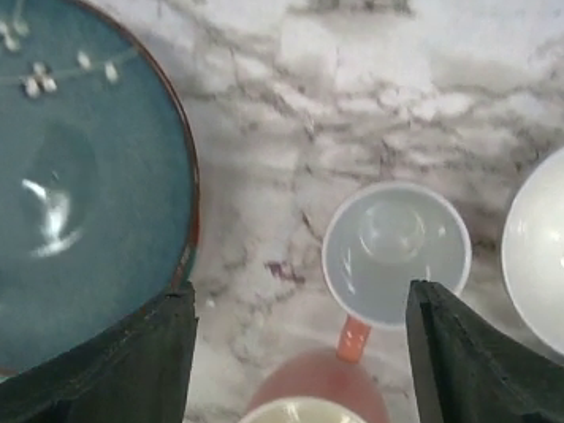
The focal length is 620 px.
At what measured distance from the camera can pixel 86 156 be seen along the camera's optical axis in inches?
13.78

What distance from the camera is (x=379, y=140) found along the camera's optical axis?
1.192ft

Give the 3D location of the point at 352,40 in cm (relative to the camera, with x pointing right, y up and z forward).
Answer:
(4.1, 10.0, 36.0)

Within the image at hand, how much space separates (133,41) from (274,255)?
0.478 ft

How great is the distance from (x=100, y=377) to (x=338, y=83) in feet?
0.970

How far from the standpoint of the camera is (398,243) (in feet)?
1.026

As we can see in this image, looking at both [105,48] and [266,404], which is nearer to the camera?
[266,404]

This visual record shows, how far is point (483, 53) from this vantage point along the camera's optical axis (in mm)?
350

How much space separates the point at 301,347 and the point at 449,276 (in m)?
0.129

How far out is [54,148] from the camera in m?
0.353

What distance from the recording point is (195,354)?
1.289 feet

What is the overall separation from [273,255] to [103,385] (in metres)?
0.288

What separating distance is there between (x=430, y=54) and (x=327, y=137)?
7.6cm

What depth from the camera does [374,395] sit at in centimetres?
33.0

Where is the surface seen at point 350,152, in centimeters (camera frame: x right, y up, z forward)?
(4.1, 3.5, 36.6)

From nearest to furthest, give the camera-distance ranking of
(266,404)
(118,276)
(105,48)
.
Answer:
1. (266,404)
2. (105,48)
3. (118,276)

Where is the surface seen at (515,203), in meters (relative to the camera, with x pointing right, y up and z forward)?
(0.115, 0.004, 0.298)

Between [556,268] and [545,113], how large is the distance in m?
0.091

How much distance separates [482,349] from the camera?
9.6cm

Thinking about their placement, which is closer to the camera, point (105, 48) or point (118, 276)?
point (105, 48)

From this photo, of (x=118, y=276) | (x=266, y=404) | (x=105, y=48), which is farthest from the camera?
(x=118, y=276)

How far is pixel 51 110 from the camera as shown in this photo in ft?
1.148
